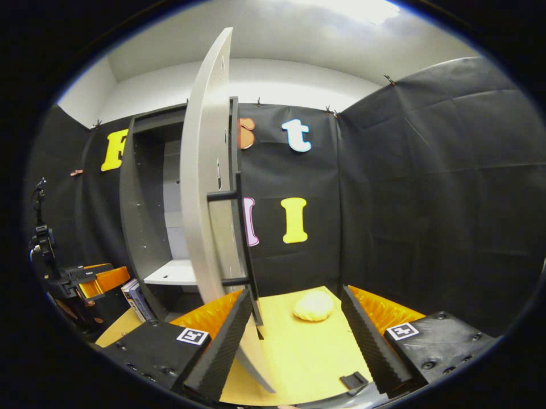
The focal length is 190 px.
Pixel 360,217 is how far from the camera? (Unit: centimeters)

Somewhere near 95.1 cm.

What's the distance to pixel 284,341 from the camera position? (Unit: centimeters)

Roughly 44.5 cm.

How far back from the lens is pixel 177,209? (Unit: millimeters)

Approximately 738 mm.

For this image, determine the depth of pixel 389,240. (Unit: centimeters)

Depth: 74.4 cm.

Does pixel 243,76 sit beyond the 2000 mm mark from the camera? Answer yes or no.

No.

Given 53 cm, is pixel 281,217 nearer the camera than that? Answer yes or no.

No.

